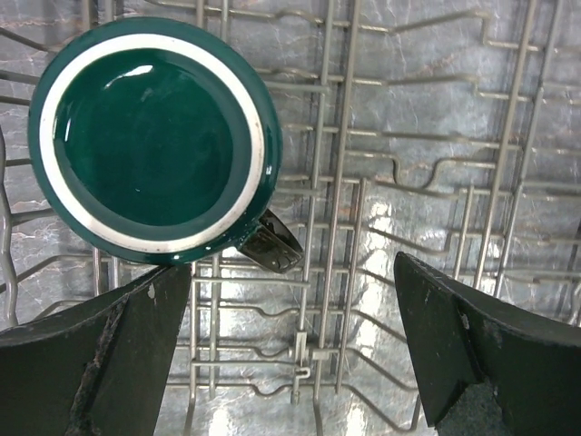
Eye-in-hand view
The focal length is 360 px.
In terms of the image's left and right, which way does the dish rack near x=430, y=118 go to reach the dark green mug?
left
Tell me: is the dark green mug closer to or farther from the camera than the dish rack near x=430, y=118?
closer
